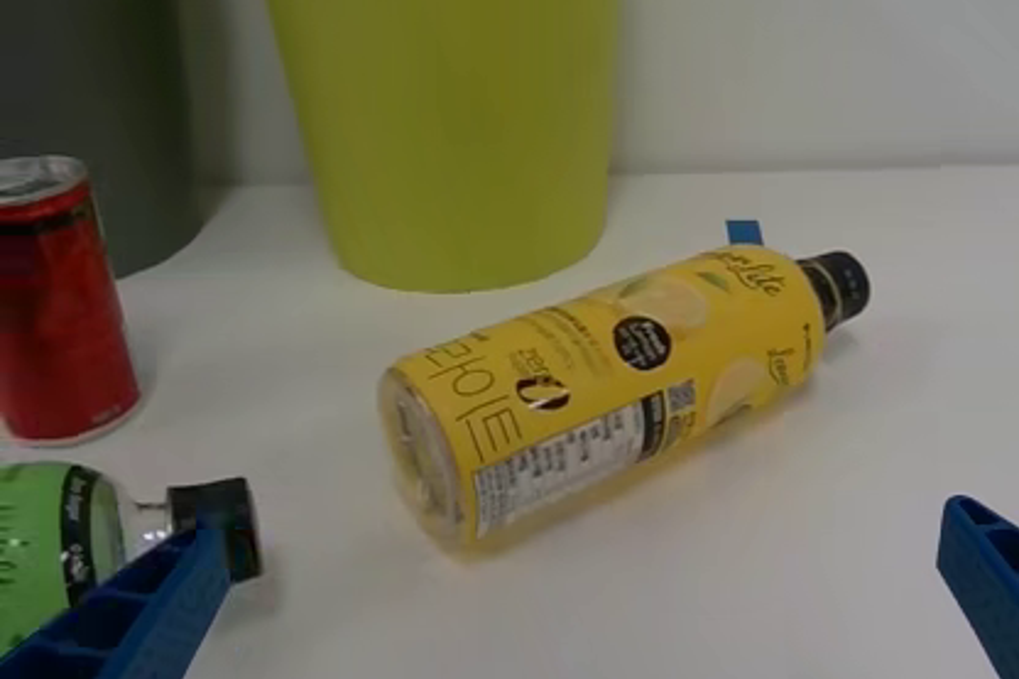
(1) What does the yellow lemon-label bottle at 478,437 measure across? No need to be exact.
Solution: 6 cm
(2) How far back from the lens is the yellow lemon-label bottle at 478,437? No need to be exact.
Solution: 29 cm
